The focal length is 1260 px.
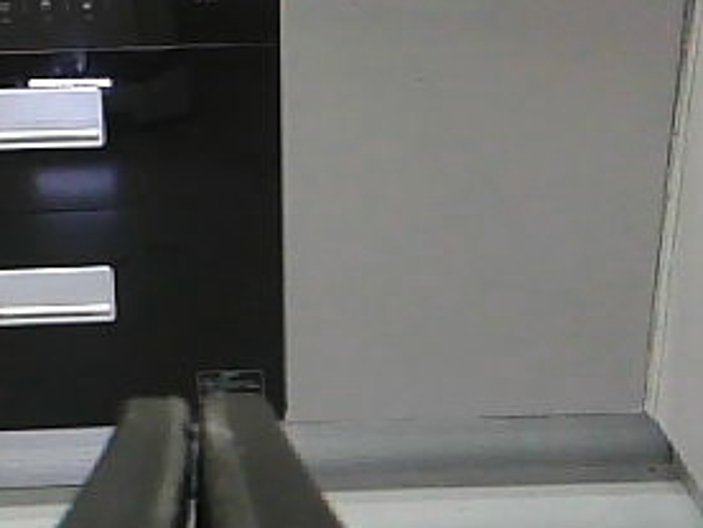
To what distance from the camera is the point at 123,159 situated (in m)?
1.489

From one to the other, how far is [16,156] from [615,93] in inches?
27.55

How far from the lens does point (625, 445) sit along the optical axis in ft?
5.681

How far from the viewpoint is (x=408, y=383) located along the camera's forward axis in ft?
5.301

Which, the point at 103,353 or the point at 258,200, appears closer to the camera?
the point at 258,200

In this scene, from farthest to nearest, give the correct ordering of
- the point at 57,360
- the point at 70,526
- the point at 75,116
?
the point at 57,360, the point at 75,116, the point at 70,526

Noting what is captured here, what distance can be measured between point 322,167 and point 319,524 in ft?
4.578

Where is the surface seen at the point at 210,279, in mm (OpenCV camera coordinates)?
(-175, 20, 1574)

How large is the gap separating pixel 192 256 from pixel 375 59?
33.9cm

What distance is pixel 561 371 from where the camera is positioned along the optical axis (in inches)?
64.66

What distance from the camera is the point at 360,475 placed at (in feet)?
5.591

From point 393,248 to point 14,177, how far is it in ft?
1.525

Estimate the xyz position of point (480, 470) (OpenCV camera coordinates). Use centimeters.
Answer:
(16.5, 27.0, 172.7)

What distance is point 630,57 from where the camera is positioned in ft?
4.845

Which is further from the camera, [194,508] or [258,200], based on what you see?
[258,200]

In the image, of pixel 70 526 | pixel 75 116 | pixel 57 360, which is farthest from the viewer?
pixel 57 360

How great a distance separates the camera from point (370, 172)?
4.905 feet

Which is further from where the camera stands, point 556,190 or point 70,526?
point 556,190

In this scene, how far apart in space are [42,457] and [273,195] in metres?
0.499

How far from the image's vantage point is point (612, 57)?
147.5cm

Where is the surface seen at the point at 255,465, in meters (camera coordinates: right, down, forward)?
(-0.008, 0.016, 0.104)

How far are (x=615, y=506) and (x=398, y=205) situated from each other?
0.500 metres

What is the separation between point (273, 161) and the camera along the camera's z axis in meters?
1.475
